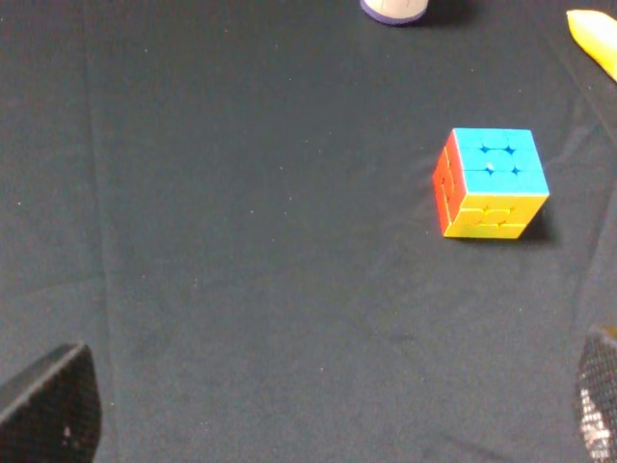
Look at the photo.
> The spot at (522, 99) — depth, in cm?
50.3
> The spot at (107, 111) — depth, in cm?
44.7
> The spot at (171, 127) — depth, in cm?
44.5
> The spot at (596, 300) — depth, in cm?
40.6
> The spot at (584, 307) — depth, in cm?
40.2
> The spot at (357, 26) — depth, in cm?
53.0
